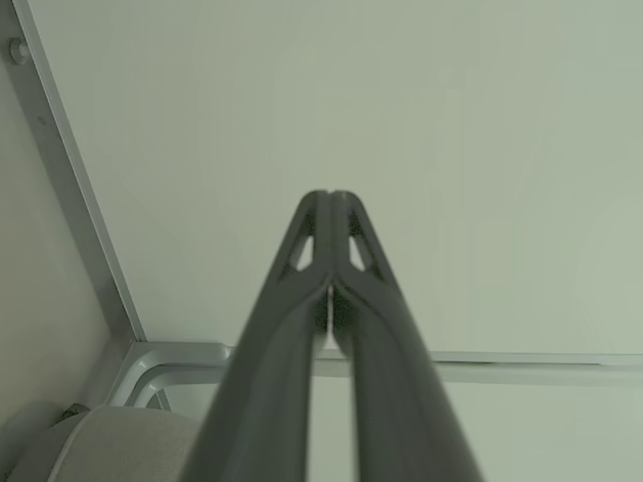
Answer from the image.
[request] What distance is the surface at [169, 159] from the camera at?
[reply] Around 70.6 cm.
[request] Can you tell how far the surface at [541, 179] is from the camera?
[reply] Depth: 67.0 cm.
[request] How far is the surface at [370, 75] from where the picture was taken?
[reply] 60.5 cm from the camera.
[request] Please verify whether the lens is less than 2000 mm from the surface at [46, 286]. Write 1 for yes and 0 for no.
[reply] 1
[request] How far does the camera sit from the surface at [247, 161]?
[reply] Depth: 69.8 cm.
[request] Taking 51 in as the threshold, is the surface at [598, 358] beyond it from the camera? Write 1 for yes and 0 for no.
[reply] 0
